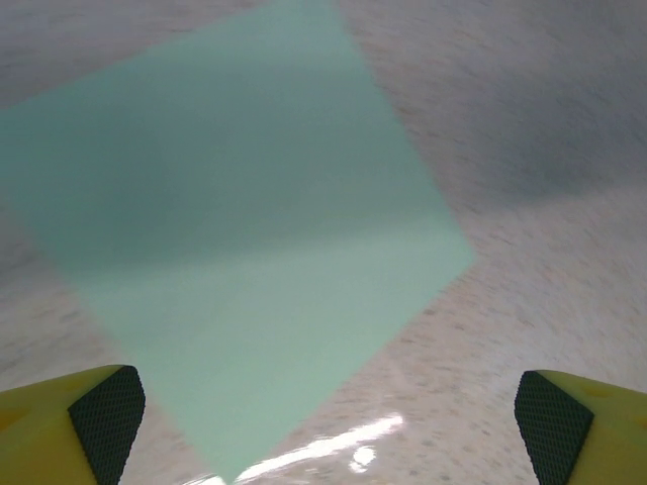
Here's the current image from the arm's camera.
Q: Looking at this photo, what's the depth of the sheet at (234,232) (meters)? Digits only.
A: 0.192
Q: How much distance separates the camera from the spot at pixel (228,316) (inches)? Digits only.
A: 7.4
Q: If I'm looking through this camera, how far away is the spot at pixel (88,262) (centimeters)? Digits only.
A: 16.7
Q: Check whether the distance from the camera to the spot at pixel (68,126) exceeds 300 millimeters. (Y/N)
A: N
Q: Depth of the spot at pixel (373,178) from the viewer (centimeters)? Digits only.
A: 22.6
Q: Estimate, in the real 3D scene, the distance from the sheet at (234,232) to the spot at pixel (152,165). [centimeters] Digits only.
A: 4.8
